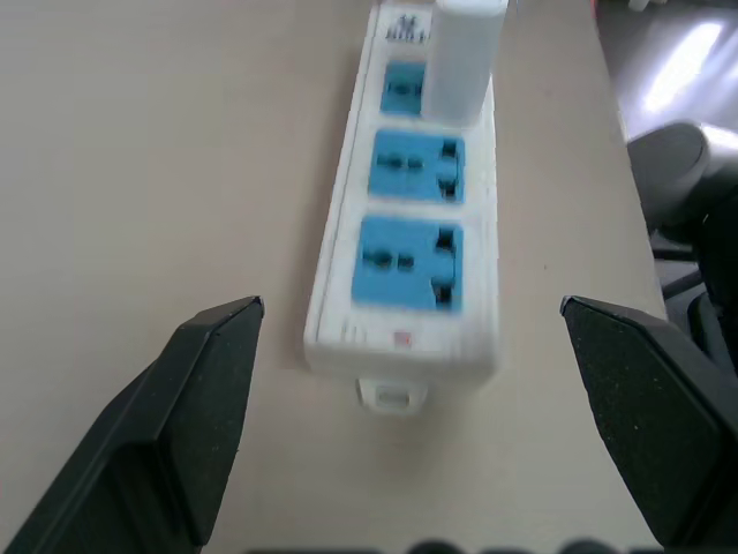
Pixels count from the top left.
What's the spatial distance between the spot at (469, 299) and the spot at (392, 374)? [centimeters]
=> About 3.5 centimetres.
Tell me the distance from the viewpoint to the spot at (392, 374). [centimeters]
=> About 14.5 centimetres.
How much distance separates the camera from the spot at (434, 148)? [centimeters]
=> About 16.3 centimetres.
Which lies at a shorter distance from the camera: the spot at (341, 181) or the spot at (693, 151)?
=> The spot at (341, 181).
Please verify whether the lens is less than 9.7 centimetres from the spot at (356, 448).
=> No.
